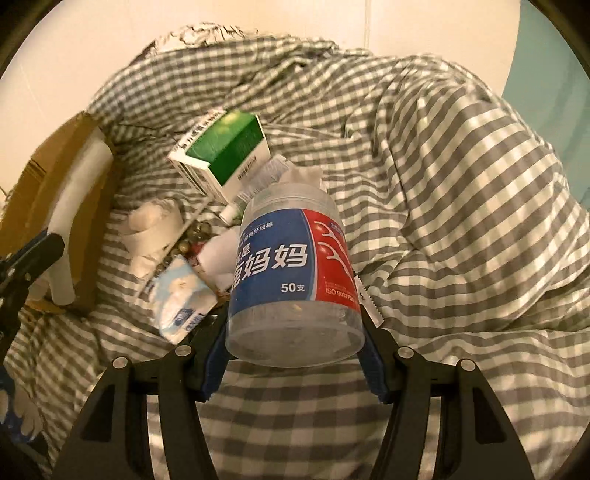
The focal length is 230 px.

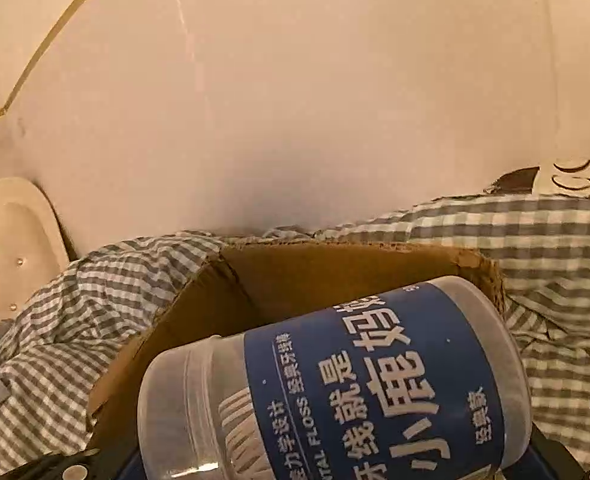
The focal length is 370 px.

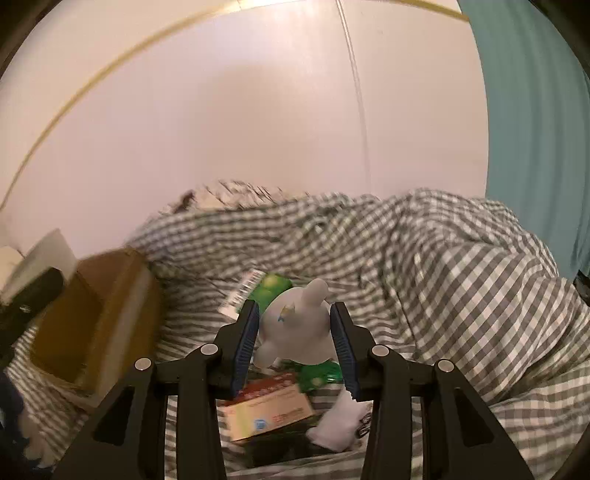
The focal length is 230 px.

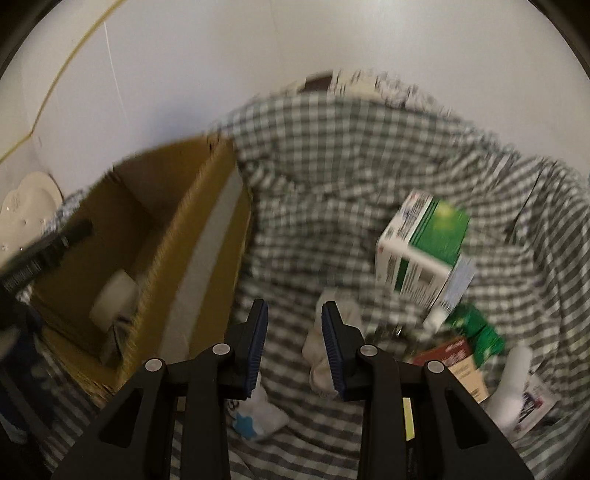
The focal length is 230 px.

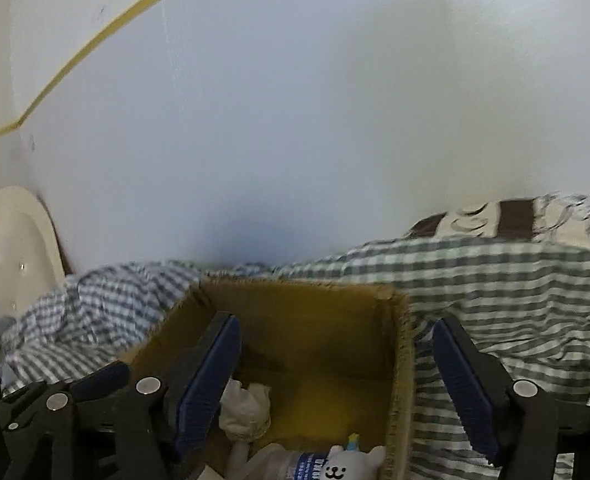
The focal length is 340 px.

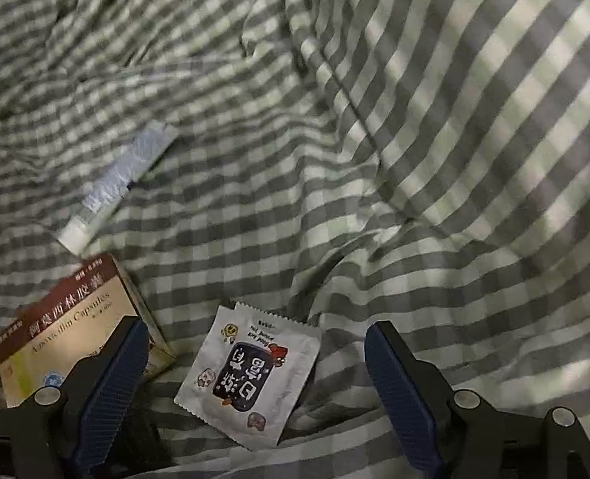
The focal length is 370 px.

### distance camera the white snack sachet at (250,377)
Approximately 16.4 cm.

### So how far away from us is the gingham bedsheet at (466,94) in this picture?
Approximately 12.6 cm.

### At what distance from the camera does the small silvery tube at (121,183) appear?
Approximately 22.9 cm.

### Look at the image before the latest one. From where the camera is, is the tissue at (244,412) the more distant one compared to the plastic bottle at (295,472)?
Yes.

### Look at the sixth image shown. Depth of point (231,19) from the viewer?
Approximately 24.3 cm.

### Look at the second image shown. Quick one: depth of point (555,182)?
Approximately 21.8 cm.

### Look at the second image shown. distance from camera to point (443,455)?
Approximately 6.6 cm.

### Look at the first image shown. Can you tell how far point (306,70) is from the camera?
Approximately 24.2 cm.

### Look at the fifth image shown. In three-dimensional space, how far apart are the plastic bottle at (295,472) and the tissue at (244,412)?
Approximately 9.1 cm.

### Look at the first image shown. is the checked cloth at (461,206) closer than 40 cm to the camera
Yes.

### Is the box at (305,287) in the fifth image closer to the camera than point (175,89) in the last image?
No.

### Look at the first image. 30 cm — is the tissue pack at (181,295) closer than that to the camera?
Yes.

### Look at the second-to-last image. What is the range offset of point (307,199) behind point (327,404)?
Approximately 10.1 cm.

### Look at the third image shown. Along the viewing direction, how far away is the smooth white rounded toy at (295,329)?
Approximately 10.8 cm.

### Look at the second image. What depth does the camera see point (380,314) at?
Approximately 9.0 cm.

